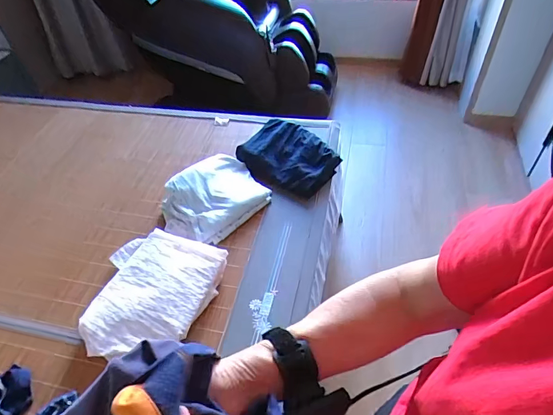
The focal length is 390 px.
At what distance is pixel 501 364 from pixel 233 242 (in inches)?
34.73

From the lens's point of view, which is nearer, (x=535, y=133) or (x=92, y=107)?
(x=92, y=107)

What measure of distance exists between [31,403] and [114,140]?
32.26 inches

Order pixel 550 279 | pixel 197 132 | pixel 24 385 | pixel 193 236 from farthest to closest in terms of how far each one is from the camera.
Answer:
pixel 197 132, pixel 193 236, pixel 24 385, pixel 550 279

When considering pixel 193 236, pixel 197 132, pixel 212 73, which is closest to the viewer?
pixel 193 236

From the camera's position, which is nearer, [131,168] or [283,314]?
[283,314]

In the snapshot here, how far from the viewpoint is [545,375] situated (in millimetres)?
214

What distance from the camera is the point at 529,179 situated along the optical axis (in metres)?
2.35

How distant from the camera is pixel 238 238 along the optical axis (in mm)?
1095

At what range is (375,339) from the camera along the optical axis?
39.5cm

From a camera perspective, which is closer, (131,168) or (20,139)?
(131,168)

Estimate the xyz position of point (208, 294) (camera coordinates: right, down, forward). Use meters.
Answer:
(-0.161, 0.204, 0.924)

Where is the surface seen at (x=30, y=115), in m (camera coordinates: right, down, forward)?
(-0.997, -0.372, 1.586)

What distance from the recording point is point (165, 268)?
94.2 centimetres

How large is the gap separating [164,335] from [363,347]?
577 mm

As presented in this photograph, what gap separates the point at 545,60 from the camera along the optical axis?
225.6 centimetres

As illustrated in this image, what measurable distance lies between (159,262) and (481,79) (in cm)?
240.8

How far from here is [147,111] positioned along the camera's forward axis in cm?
152.1

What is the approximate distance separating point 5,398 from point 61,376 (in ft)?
0.34

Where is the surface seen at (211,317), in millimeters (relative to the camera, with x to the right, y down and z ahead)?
(-155, 260, 926)

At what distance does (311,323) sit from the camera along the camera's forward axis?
15.44 inches

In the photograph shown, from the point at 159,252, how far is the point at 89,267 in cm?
23.4

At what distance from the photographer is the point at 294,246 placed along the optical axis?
42.80 inches
